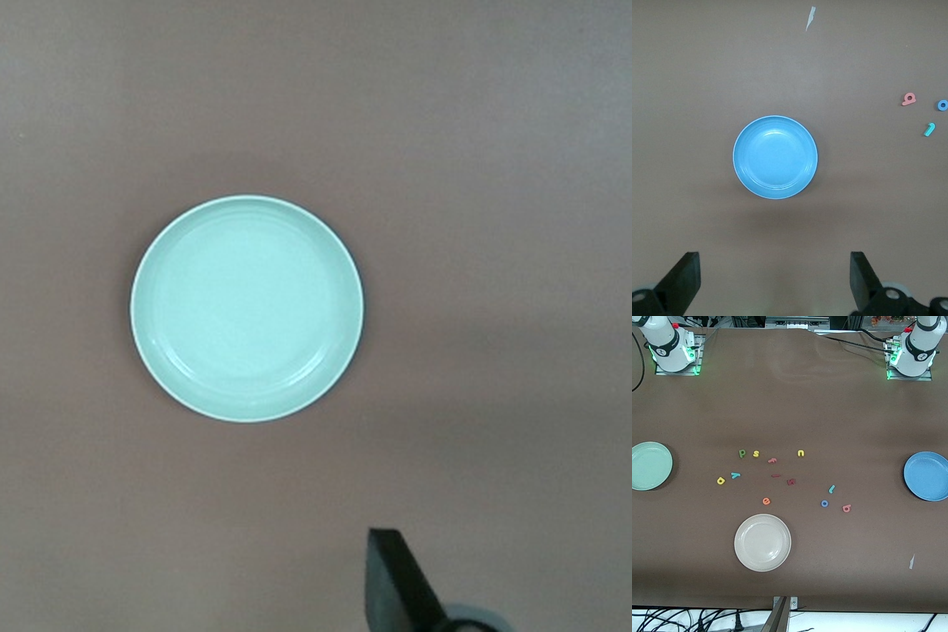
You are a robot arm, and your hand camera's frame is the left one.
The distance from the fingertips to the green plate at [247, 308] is 411 mm.
